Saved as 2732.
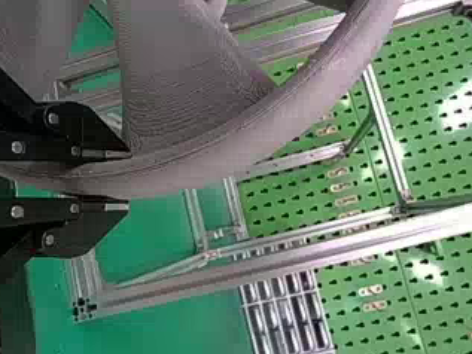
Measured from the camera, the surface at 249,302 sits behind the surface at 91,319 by sixty-three centimetres.
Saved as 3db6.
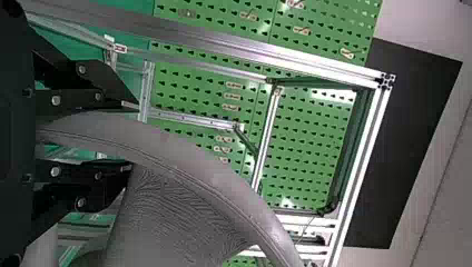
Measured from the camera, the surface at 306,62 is twenty-six centimetres away.
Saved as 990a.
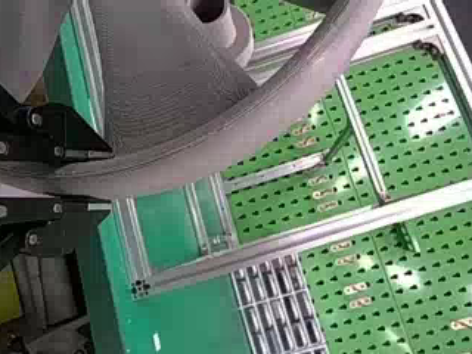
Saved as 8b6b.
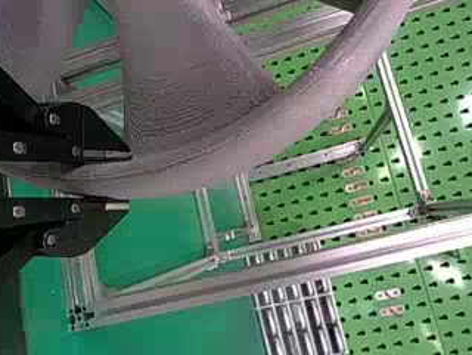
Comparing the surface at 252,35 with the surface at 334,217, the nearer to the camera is the surface at 252,35.
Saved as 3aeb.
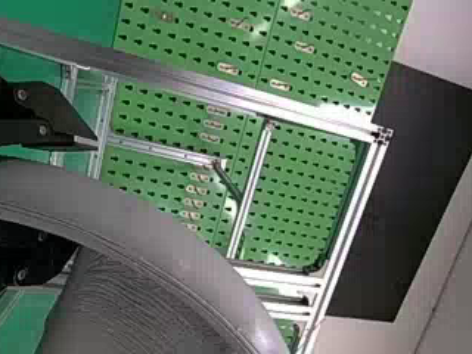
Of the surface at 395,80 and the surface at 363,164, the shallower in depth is the surface at 363,164.
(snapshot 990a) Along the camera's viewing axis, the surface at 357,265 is one hundred eleven centimetres out.
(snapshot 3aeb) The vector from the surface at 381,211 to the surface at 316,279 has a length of one hundred twenty-six centimetres.
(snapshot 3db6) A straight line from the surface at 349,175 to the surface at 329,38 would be ninety-nine centimetres long.
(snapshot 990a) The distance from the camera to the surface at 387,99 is one hundred nineteen centimetres.
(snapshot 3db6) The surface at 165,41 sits twenty-three centimetres from the camera.
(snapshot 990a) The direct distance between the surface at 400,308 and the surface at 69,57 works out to one hundred nineteen centimetres.
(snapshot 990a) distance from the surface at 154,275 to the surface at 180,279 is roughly three centimetres
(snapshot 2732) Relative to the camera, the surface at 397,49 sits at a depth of one hundred eight centimetres.
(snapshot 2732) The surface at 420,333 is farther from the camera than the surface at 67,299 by sixty-seven centimetres.
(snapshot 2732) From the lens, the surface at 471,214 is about twenty-four centimetres away.
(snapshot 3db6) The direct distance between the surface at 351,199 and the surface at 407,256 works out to one hundred eighty-six centimetres.
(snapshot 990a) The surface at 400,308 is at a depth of one hundred seven centimetres.
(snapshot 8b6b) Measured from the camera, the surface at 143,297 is twenty-seven centimetres away.
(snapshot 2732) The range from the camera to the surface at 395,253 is one hundred one centimetres.
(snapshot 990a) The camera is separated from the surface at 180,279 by thirty-five centimetres.
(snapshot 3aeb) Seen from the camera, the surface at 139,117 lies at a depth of one hundred eight centimetres.
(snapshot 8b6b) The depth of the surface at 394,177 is one hundred centimetres.
